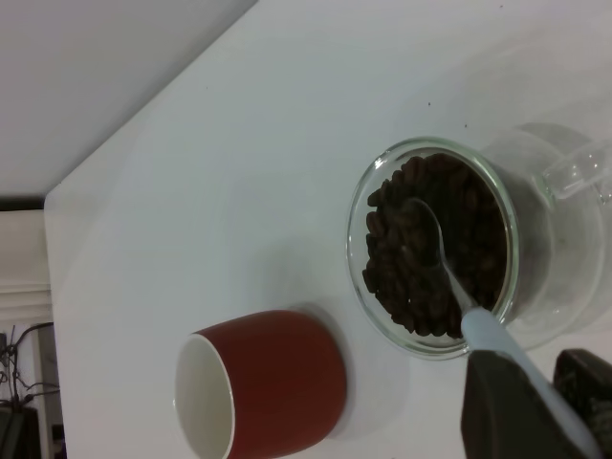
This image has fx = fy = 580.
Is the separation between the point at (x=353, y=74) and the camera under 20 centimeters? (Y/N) N
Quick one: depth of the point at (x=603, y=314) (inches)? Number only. 10.0
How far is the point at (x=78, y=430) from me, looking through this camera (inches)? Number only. 32.7
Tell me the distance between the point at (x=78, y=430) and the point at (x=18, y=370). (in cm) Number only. 73.4
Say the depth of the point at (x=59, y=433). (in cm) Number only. 131.6
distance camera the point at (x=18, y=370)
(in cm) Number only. 145.3
